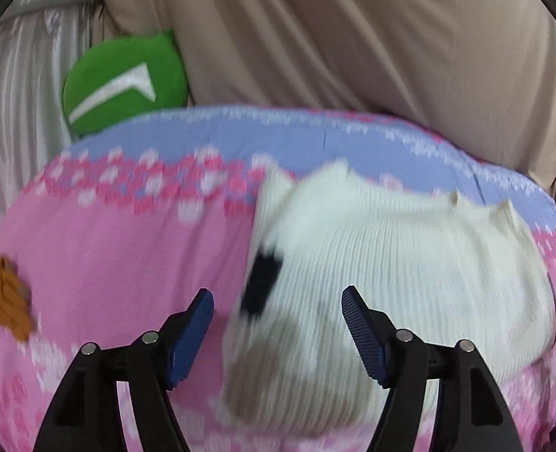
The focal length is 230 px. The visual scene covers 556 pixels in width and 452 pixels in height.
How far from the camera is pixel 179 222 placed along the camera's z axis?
0.782 feet

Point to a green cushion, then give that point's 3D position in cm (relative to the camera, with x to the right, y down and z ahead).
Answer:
(125, 81), at (-35.5, -34.0, 38.0)

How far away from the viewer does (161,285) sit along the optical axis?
188mm

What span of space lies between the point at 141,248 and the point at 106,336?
0.10m

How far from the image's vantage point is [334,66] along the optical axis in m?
0.42

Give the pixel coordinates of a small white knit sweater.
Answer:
[397,270]

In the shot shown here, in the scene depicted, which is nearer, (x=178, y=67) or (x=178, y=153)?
(x=178, y=153)

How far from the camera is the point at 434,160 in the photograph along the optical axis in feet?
1.24

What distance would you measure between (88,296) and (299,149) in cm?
34.6

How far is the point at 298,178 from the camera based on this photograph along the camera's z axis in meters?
0.31

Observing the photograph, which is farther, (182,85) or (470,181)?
(182,85)

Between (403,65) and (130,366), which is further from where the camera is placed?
(403,65)

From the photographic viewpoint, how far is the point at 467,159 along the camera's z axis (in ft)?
1.39

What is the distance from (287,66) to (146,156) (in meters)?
0.36

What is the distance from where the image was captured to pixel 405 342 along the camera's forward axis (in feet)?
0.22

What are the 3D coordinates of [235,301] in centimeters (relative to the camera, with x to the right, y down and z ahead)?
(-3.6, 6.4, 18.8)

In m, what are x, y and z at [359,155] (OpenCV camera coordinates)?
(0.133, -0.117, 0.355)

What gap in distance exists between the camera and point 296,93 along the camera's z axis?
19.45 inches

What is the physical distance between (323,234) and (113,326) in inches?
8.29
